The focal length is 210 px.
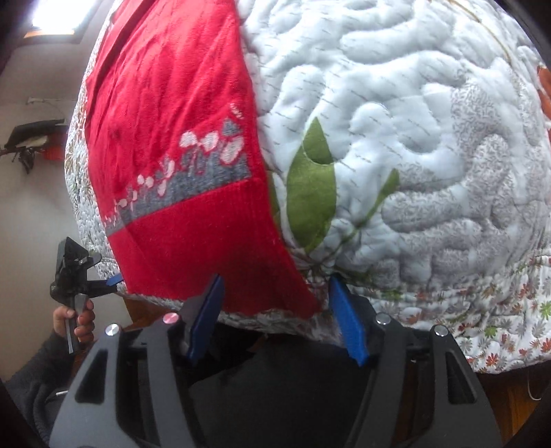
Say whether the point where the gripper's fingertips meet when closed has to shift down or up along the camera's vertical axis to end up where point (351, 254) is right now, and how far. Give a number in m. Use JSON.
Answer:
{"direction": "up", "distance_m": 0.025}

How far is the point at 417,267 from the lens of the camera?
75 mm

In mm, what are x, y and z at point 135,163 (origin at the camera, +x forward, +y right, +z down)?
(135, -111, -49)

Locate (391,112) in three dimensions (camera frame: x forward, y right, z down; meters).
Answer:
(0.055, 0.037, -0.037)

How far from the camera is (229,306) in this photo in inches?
6.51

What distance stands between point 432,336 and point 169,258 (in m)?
0.18

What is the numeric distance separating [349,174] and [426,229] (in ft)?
0.12

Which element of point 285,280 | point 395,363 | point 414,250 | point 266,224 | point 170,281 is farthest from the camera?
point 170,281

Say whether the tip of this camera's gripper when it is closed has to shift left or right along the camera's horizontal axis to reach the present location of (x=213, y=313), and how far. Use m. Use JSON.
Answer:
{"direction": "left", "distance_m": 0.033}

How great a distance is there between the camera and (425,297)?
0.08 metres

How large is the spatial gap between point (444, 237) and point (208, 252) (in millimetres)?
122

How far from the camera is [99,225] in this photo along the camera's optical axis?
0.32 metres

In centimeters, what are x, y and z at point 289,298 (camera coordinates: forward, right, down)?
(12.6, 0.7, 4.5)

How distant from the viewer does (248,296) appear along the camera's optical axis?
0.14 m

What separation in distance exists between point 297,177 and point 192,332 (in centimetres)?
7.1

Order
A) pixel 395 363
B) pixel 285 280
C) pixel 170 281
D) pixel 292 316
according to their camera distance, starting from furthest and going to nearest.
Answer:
pixel 170 281 → pixel 292 316 → pixel 285 280 → pixel 395 363

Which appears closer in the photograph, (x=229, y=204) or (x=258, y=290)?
(x=229, y=204)

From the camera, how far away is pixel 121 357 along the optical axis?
0.163ft

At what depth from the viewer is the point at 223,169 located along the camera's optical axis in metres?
0.09

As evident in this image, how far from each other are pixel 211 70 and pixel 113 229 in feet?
0.92

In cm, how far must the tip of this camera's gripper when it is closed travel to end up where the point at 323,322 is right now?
4.3

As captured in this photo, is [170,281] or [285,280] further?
[170,281]

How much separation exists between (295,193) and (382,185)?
0.105ft

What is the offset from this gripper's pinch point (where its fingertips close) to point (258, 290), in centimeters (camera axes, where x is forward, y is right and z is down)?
(0.4, -1.4, 0.5)

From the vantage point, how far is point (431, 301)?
0.273ft

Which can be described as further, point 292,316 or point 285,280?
point 292,316

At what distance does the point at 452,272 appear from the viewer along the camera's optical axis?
68 mm
